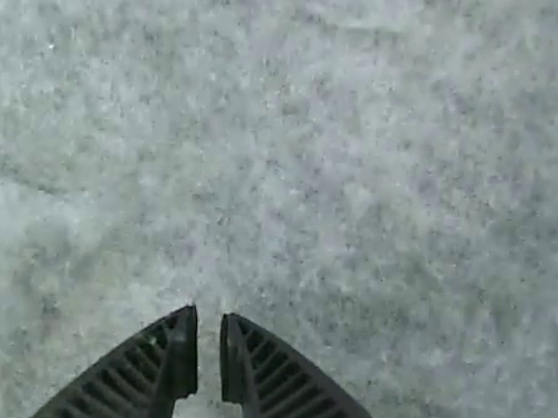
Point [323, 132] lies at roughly sixteen centimetres from the camera.
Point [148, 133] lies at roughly fifteen centimetres from the camera.
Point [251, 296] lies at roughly fifteen centimetres from the camera.
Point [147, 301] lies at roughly fourteen centimetres from the camera.
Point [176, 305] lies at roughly fifteen centimetres from the camera.
